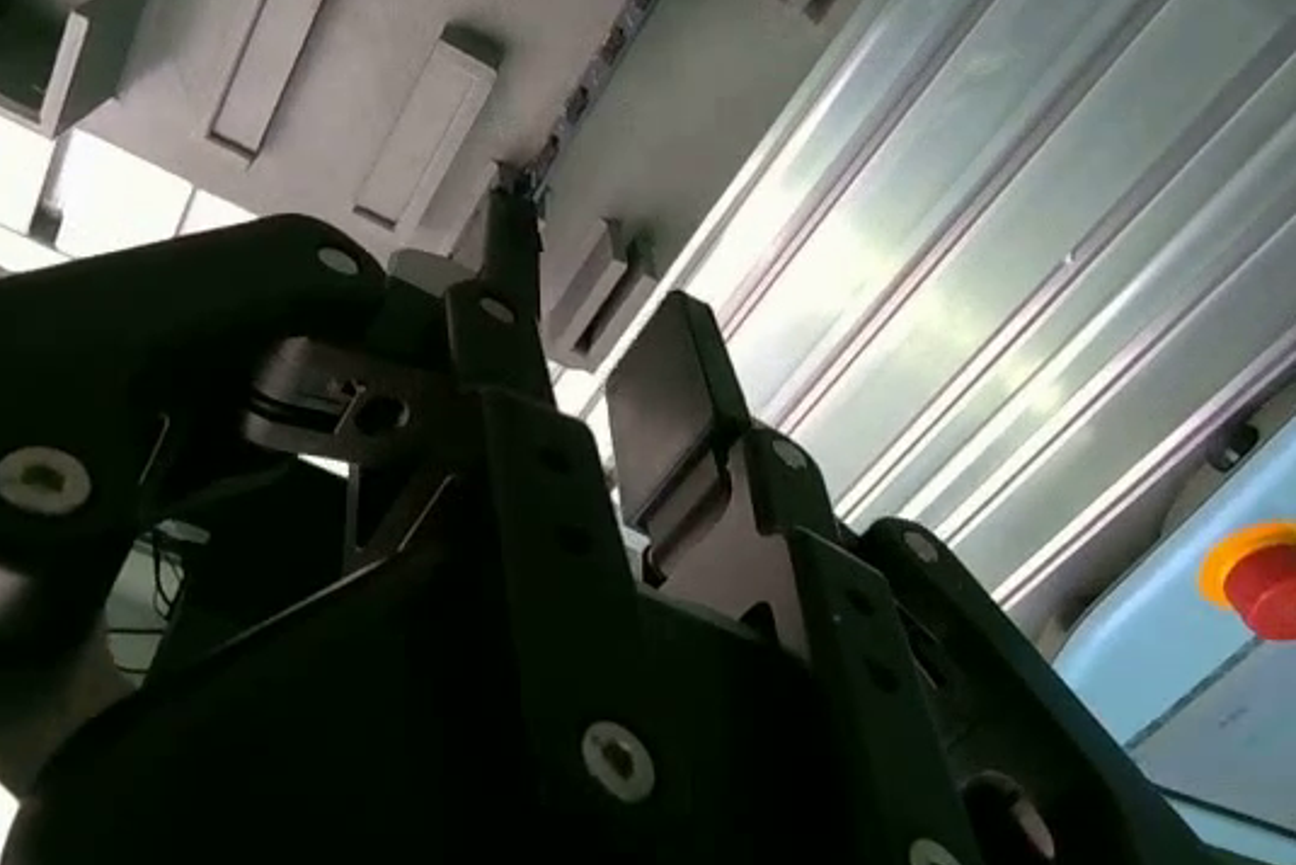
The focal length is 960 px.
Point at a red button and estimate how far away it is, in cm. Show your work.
Pixel: (1260, 585)
Edge pixels: (1259, 551), (1259, 636)
Apparent size = 636 - 551 = 85 px
Physical size ≈ 2.6 cm
Distance = focal length × physical size / apparent size = 960 × 2.6 / 85 = 29.4 cm
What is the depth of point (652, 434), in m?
0.142
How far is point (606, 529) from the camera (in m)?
0.085
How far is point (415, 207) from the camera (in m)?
0.265
